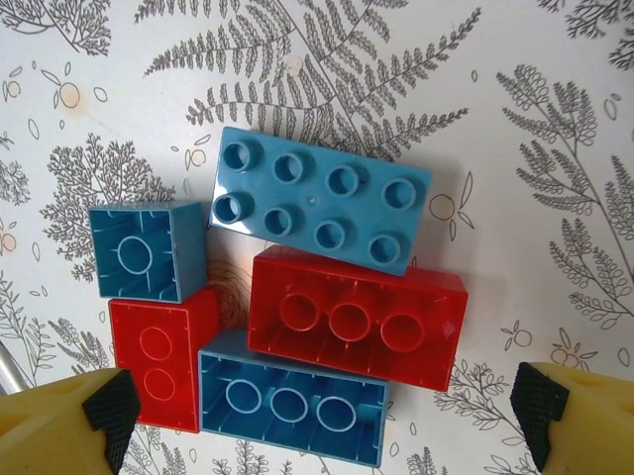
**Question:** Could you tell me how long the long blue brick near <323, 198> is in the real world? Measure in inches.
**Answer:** Around 2.5 in, longest side.

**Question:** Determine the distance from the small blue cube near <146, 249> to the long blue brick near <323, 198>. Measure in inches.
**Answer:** It comes to 2.6 in.

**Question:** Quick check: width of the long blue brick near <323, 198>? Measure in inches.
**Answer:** I'd put it at 1.2 in.

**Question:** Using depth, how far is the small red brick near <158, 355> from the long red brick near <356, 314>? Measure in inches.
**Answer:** It comes to 2.8 in.

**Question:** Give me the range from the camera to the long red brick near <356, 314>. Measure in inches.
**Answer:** 4.9 in.

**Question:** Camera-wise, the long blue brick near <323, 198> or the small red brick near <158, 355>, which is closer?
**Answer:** It looks like the long blue brick is nearer.

